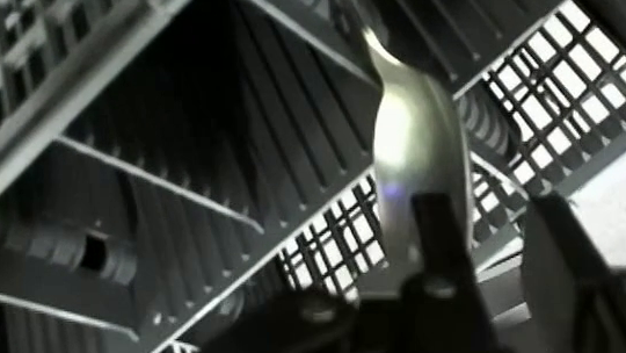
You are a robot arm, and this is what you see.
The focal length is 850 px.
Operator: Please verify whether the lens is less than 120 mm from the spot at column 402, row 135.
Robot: nope
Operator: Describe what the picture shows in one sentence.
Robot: A shiny metal utensil that looks like a spoon is at the black jaws of a gripper, in front of a dark plastic rack with ribs and grid-like openings.
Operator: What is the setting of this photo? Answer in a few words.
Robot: A dark slatted rack with grid openings
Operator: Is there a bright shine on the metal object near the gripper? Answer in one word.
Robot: Yes
